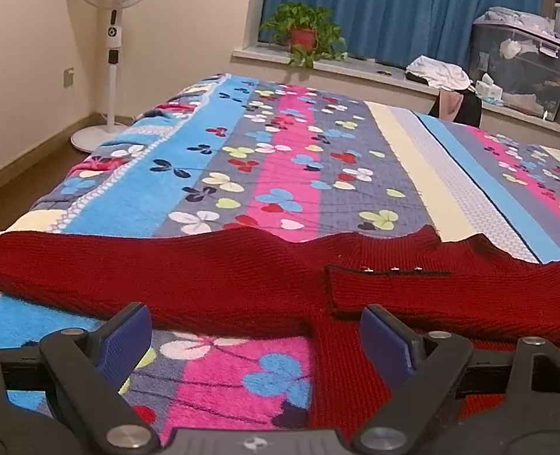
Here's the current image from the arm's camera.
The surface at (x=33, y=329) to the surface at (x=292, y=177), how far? The Euclidean distance from the surface at (x=33, y=329) to the surface at (x=292, y=177) measures 544 mm.
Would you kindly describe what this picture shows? A dark red ribbed garment lies spread on a bed with a colourful striped and patterned cover, with gripper jaws in the foreground and a potted plant, a blue curtain and other items by the window behind.
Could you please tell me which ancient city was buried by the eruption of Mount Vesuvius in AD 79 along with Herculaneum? The city of Pompeii was buried along with Herculaneum.
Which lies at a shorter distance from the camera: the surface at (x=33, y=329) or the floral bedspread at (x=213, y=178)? The nearer to the camera, of the surface at (x=33, y=329) and the floral bedspread at (x=213, y=178), is the surface at (x=33, y=329).
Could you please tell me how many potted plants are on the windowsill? There is one potted plant on the windowsill.
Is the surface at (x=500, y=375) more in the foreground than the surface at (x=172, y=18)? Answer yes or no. Yes.
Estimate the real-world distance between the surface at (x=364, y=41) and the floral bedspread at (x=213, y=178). In the real scene, the surface at (x=364, y=41) and the floral bedspread at (x=213, y=178) are separated by 2153 mm, point to point.
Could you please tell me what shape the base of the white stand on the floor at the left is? The base of the white stand is round and flat, like a disc.
